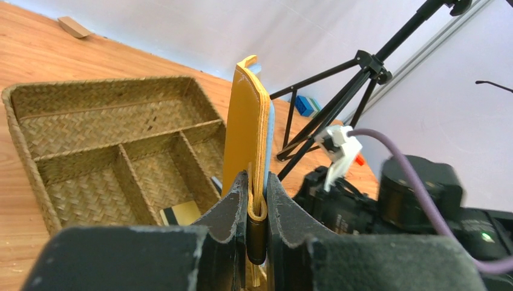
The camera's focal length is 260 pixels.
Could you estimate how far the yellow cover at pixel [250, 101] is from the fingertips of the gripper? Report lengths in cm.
4.6 cm.
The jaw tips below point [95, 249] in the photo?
No.
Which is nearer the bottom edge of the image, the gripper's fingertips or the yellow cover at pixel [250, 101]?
The gripper's fingertips.
